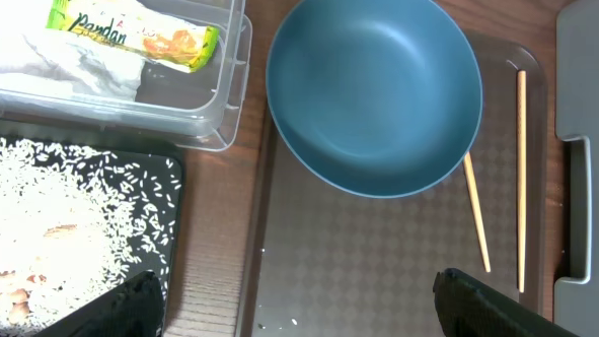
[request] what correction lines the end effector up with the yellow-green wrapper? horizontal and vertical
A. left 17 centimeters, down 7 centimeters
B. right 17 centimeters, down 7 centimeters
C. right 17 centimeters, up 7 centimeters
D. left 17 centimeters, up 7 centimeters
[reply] D.
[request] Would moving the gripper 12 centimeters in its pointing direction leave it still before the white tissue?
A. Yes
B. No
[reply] A.
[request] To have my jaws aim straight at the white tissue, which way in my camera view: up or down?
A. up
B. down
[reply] A.
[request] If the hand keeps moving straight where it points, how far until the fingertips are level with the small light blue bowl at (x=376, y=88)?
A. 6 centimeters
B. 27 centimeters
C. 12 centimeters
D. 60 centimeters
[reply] B.
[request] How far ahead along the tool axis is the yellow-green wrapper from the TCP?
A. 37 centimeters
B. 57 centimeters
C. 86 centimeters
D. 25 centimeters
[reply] D.
